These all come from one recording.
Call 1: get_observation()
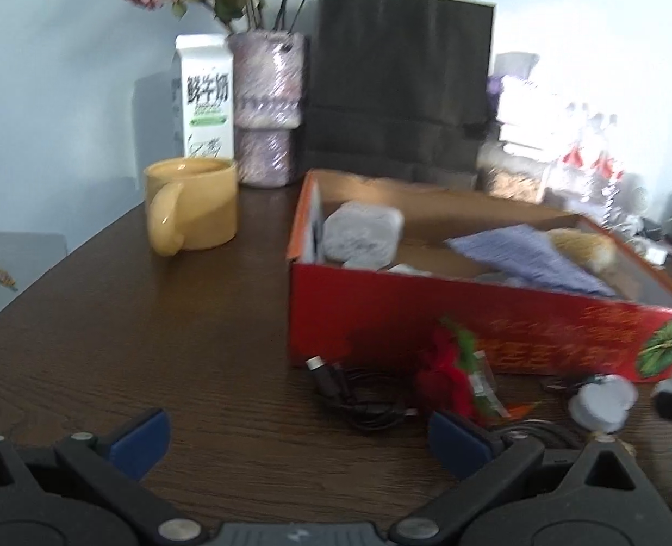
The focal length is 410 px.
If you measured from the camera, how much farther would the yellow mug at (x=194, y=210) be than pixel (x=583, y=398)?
14.6 centimeters.
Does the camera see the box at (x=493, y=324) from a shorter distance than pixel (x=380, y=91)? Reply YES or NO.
YES.
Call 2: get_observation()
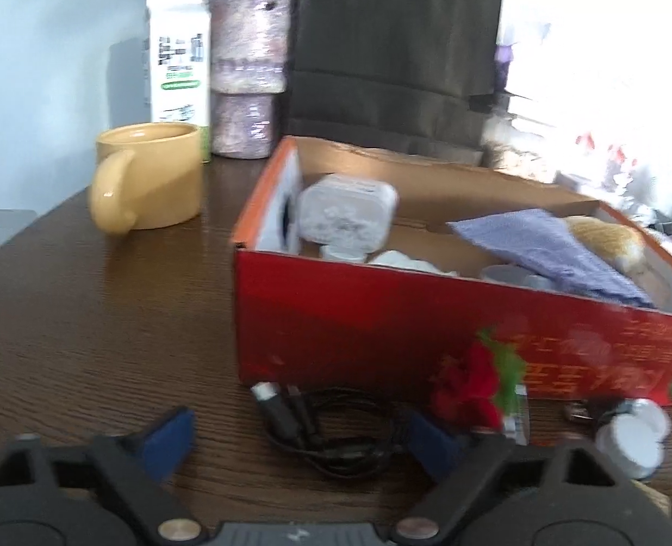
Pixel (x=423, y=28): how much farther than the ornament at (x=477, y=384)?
31.3 centimeters.
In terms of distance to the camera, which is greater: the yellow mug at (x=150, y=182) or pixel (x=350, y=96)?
Pixel (x=350, y=96).
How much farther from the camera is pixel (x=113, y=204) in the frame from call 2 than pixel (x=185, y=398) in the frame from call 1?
4.2 centimeters.
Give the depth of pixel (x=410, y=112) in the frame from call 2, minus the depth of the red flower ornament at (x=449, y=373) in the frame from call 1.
30.5 centimeters.
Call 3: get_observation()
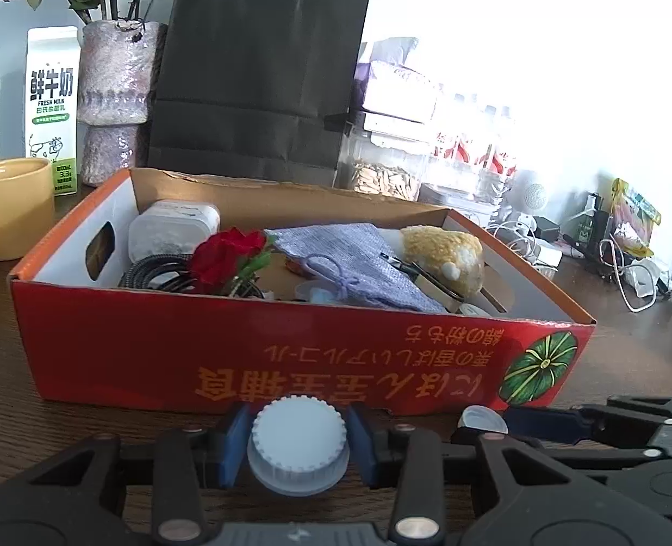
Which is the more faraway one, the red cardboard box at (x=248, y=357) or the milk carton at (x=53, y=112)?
The milk carton.
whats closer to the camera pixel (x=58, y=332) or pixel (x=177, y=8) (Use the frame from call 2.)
Pixel (x=58, y=332).
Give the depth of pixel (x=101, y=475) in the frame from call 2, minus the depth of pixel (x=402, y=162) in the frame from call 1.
-50.9 centimeters.
